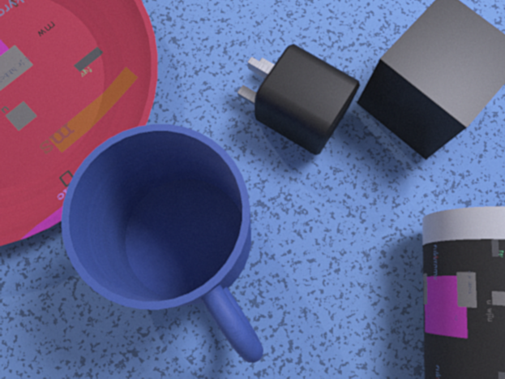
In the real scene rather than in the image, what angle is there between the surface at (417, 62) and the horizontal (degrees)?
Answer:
0
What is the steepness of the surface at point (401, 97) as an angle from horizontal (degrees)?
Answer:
90
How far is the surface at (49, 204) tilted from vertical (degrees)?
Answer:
63
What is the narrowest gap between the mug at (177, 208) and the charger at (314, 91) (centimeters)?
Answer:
4.5
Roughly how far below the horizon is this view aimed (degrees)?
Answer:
77
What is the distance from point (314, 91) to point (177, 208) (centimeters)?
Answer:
10.5
